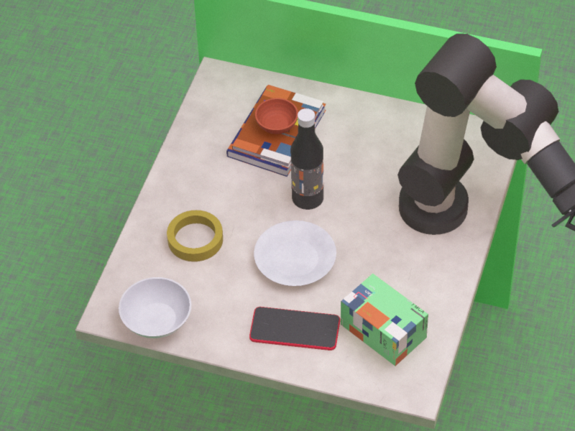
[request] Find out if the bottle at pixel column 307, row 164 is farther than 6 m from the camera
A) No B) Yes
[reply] A
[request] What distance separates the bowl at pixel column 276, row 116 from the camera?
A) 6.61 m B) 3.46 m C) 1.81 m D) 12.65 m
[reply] B
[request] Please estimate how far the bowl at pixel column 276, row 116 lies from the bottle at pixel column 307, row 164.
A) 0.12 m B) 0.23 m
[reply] B
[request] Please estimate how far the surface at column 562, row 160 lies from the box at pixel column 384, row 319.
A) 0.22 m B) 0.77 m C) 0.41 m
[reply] C
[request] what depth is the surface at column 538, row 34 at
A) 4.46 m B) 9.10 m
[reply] A
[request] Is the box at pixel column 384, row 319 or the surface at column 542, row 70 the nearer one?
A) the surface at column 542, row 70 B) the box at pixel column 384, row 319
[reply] B
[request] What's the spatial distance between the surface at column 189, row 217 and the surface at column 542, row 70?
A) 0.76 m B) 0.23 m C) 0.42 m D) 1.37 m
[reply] D
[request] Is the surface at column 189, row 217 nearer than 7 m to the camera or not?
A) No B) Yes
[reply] B
